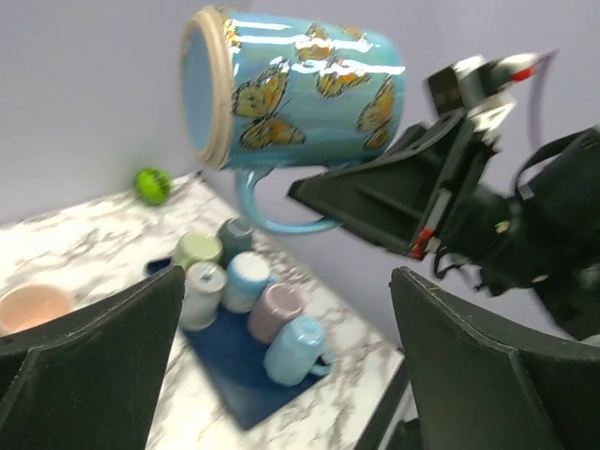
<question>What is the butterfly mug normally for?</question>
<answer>Holding drinks</answer>
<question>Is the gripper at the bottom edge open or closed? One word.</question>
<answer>Open</answer>
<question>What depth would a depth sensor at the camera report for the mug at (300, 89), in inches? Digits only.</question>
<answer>7.2</answer>
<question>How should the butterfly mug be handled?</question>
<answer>Hold it gently but securely so it doesn't drop or chip.</answer>
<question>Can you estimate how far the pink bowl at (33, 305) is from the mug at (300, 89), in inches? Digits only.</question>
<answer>21.2</answer>
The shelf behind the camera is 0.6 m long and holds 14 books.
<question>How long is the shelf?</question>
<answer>0.6 m</answer>
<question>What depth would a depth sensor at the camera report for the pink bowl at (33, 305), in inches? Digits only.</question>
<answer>20.3</answer>
